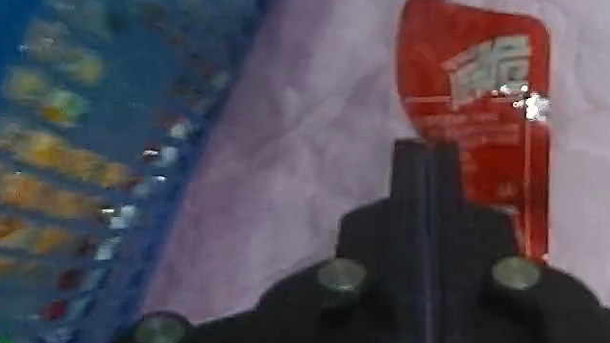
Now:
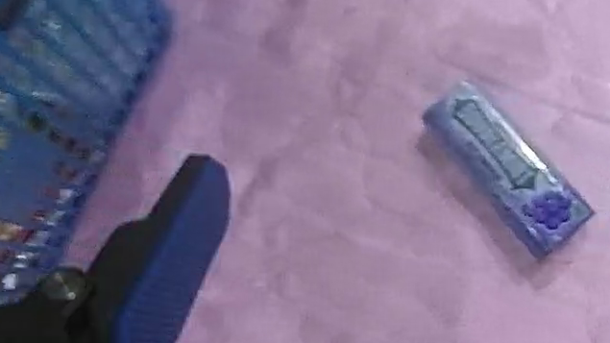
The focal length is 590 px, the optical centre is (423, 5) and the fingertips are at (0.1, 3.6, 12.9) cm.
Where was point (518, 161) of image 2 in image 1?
out of view
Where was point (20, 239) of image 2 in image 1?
[123, 188]
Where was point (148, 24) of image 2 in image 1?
out of view
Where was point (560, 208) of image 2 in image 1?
out of view
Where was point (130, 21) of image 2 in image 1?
out of view
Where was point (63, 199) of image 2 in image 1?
[179, 134]
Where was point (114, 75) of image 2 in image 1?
out of view
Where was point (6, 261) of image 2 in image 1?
[104, 220]
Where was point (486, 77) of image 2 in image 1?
out of view
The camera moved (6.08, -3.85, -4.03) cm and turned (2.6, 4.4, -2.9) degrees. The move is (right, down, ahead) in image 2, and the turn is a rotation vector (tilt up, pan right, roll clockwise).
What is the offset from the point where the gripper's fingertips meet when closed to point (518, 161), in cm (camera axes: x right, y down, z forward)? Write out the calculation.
Match in image 1: out of view, so can't triangulate
Depth by eye ≈ 22.3 cm
Right of the camera ≈ 3.7 cm
Down from the camera ≈ 6.1 cm
Offset = (right, down, depth) − fingertips = (3.7, 6.1, 22.3) − (0.1, 3.6, 12.9) = (3.6, 2.5, 9.4) cm
Between the fingers? no
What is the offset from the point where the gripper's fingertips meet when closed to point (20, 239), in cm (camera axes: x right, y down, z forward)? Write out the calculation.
Match in image 1: (123, 188)
Lens distortion: too large to triangulate
Depth by eye ≈ 18.5 cm
Right of the camera ≈ -16.4 cm
Down from the camera ≈ 9.6 cm
Offset = (right, down, depth) − fingertips = (-16.4, 9.6, 18.5) − (0.1, 3.6, 12.9) = (-16.5, 6.0, 5.6) cm
Between the fingers? no
